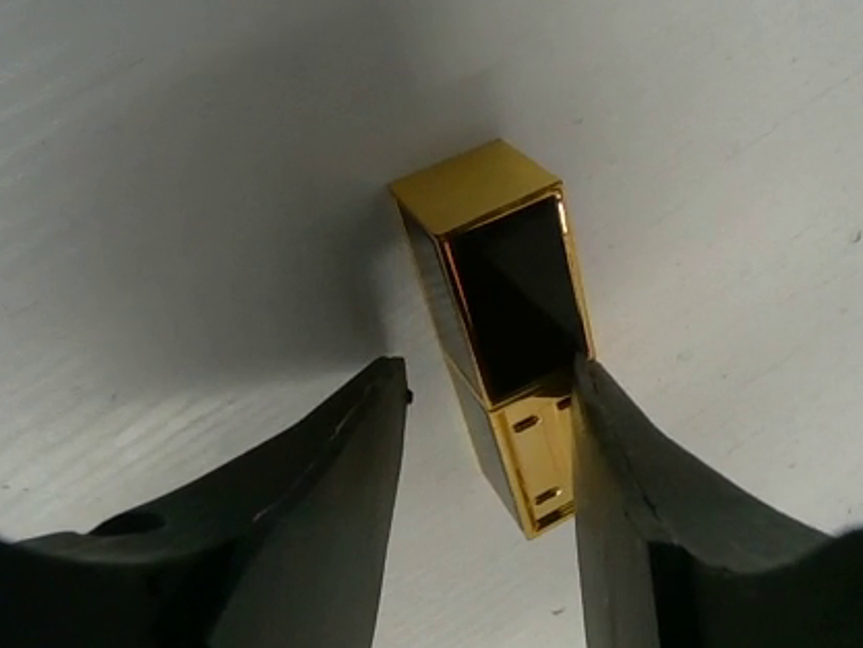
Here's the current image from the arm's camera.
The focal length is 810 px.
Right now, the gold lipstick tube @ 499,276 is 3 cm from the gripper tips.
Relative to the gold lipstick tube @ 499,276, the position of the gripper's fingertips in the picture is lower.
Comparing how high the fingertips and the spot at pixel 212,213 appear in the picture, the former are lower.
